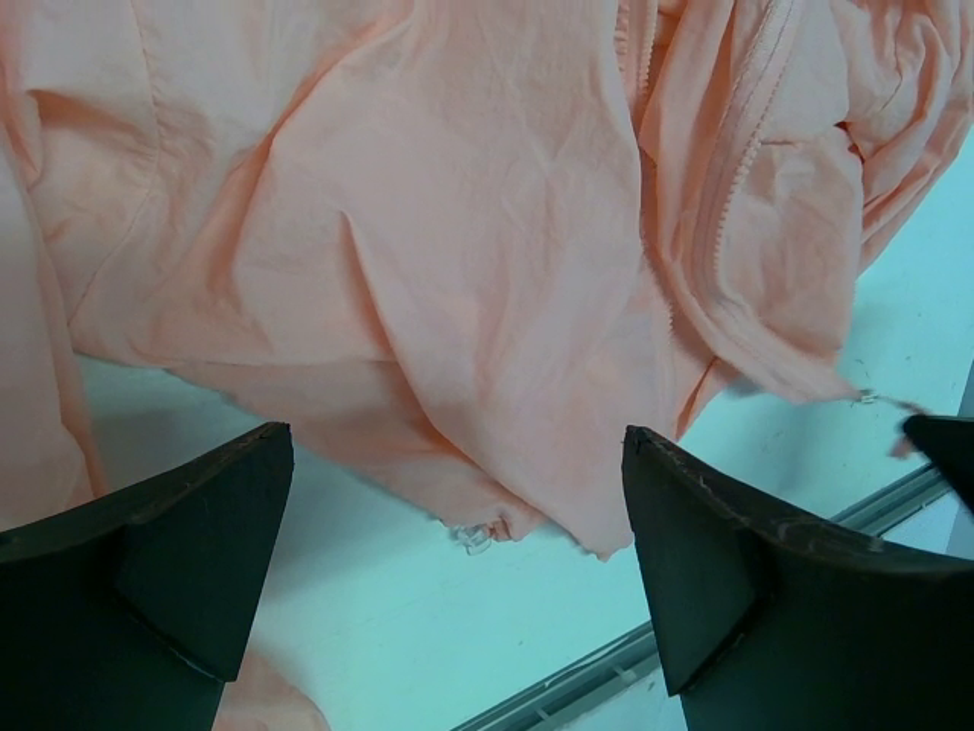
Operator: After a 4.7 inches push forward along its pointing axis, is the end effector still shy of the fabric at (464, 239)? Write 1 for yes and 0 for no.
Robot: 0
